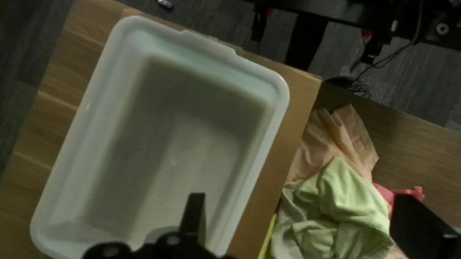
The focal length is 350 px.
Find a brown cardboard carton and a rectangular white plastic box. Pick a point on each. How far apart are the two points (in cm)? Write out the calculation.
Brown cardboard carton: pixel (282, 144), depth ≈ 56.5 cm
Rectangular white plastic box: pixel (167, 151), depth ≈ 57.4 cm
Offset in the image plane ≈ 19.0 cm
Depth offset = 57.4 - 56.5 = 0.9 cm
Straight-line distance = √(offset in the image plane² + depth offset²) = √(19.0² + 0.9²) = 19.0 cm
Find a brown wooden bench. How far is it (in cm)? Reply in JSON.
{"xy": [446, 175], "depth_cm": 80.7}
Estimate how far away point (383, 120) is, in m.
0.819
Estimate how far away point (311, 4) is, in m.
0.608
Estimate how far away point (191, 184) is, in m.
0.571
